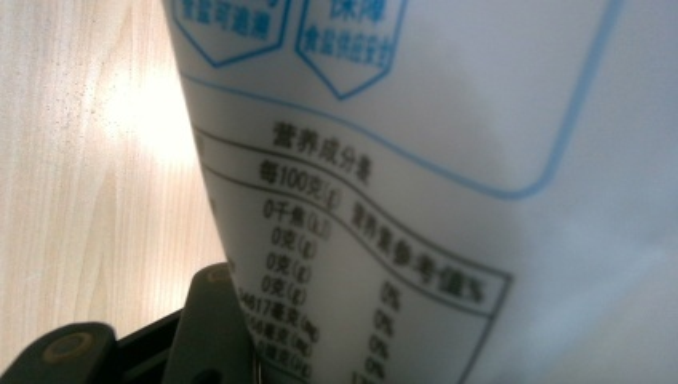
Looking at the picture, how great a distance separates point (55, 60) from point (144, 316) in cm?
17.8

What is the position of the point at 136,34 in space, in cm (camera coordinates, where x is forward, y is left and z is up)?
(18.5, 10.8, 8.5)

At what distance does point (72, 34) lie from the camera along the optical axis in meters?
0.145

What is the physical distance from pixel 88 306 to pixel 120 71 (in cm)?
12.8

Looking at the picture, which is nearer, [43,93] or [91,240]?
[43,93]

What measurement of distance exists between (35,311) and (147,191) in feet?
0.287

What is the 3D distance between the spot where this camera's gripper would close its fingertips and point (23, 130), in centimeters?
13.5

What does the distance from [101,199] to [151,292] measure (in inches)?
3.79

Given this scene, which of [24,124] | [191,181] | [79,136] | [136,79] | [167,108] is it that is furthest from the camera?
[191,181]

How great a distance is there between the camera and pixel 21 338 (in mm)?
151

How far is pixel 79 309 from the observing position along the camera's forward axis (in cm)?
18.2

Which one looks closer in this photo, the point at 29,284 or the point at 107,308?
the point at 29,284

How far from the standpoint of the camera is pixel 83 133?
16.1 cm

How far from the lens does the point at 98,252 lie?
0.616 feet

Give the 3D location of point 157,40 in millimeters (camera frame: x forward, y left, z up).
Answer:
(204, 107, 90)

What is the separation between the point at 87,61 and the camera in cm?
15.4

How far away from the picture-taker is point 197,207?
1.000 feet

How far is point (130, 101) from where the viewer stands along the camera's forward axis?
0.189 meters

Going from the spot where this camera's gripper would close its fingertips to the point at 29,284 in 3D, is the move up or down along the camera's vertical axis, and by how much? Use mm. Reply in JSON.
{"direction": "down", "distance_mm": 31}

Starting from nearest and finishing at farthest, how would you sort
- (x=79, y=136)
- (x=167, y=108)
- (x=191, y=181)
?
(x=79, y=136) → (x=167, y=108) → (x=191, y=181)

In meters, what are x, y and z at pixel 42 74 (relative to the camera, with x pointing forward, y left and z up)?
(0.135, 0.116, 0.047)

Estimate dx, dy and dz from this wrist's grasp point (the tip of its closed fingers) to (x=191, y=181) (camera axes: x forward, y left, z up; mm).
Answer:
(170, 128, 18)

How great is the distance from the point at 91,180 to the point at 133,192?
3.6 centimetres

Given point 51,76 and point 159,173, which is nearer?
point 51,76

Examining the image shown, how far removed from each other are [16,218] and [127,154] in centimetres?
6.7

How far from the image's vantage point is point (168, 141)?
0.783ft
